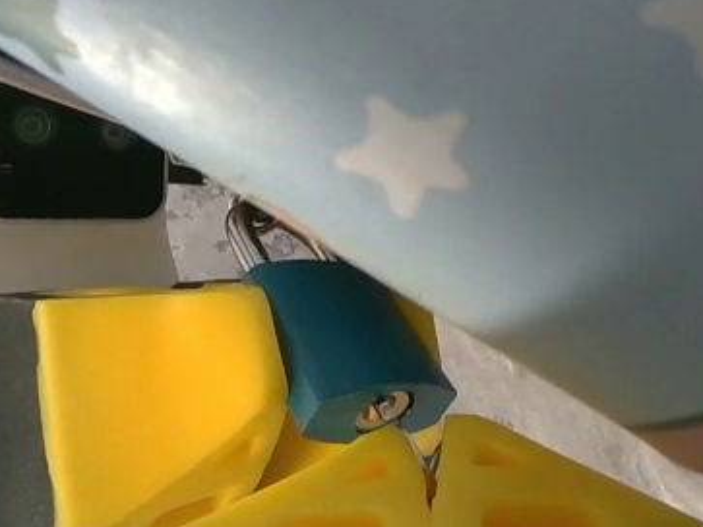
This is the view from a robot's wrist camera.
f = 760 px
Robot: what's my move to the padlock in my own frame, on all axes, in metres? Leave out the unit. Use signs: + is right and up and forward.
(-0.008, +0.010, +0.005)
